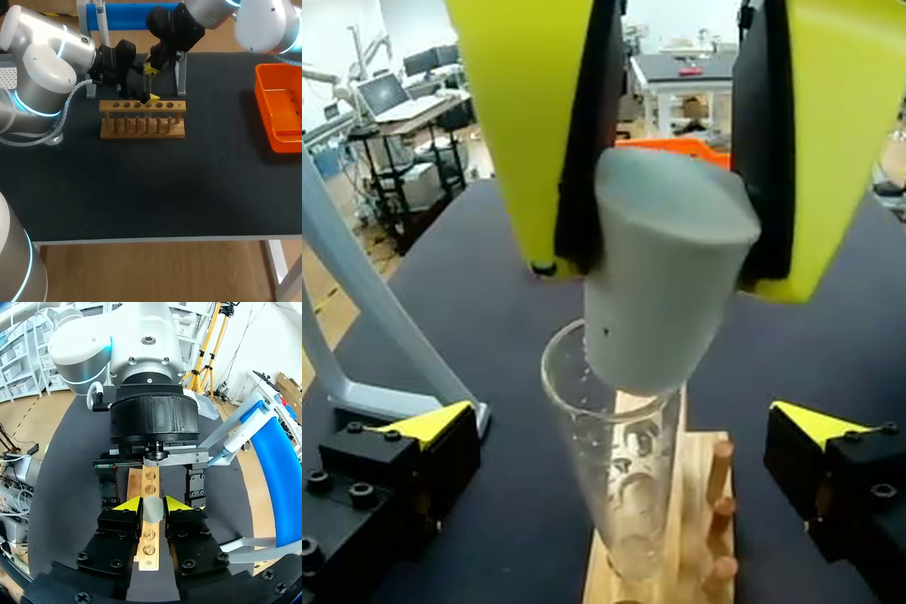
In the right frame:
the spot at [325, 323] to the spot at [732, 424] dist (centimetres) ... 205.9
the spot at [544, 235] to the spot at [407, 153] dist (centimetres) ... 303.4
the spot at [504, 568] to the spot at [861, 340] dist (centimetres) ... 33.7
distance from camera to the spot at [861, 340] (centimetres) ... 30.5
